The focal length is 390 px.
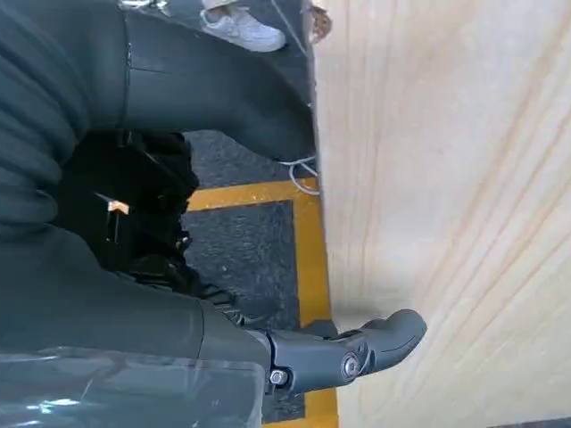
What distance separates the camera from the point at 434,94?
0.298 feet

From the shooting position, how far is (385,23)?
78 millimetres

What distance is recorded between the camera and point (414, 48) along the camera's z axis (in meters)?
0.08

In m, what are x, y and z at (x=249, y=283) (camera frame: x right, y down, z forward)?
(-0.071, 0.143, 0.797)

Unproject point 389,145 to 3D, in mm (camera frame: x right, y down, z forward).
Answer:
(29, -19, 104)

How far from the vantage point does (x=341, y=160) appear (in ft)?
0.36

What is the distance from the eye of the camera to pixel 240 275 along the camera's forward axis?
0.81m

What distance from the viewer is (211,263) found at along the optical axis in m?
0.83

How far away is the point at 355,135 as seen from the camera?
101 millimetres

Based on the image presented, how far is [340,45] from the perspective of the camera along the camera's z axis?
0.08 meters

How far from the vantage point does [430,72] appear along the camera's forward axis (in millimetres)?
86
